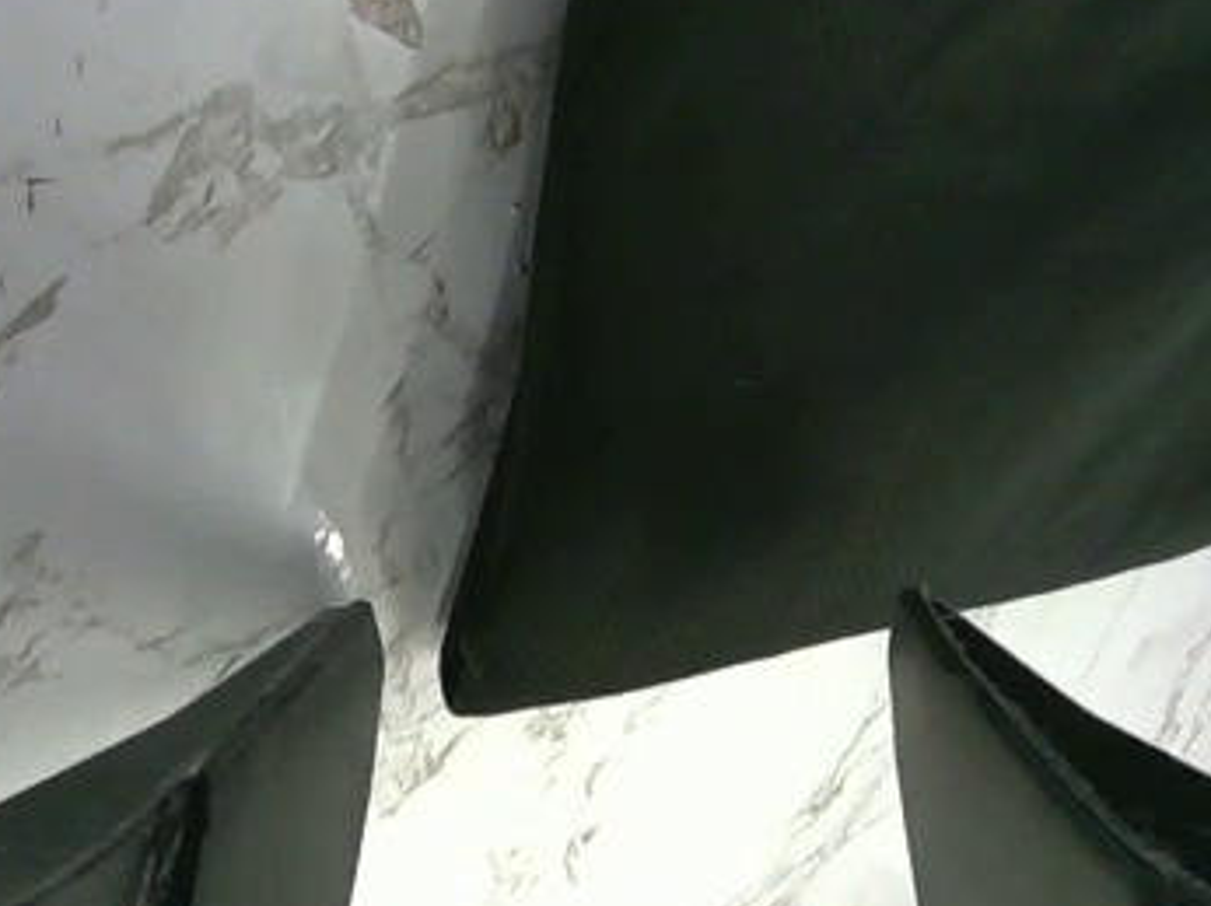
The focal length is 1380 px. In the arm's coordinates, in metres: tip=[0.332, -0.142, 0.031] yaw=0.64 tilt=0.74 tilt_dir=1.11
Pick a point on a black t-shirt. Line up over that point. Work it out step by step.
Black t-shirt: at (1041, 145)
Spot straight below the gripper: (547, 566)
Gap right in the image ≈ 0.080 m
Gap up in the image ≈ 0.032 m
Image right, in the arm's axes = (cos(yaw), sin(yaw)) = (cos(0.64), sin(0.64)) = (0.802, 0.597)
Image up, in the arm's axes = (-sin(yaw), cos(yaw)) = (-0.597, 0.802)
Move = gap right · image right + gap up · image up = 0.080 · (0.802, 0.597) + 0.032 · (-0.597, 0.802) = (0.045, 0.073) m
Target = tip + move = (0.332, -0.142) + (0.045, 0.073) = (0.377, -0.069) m
Length of the move = √(0.045² + 0.073²) = 0.086 m
Already lined up (within 0.02 m)? 0.086 ≥ 0.02, so no
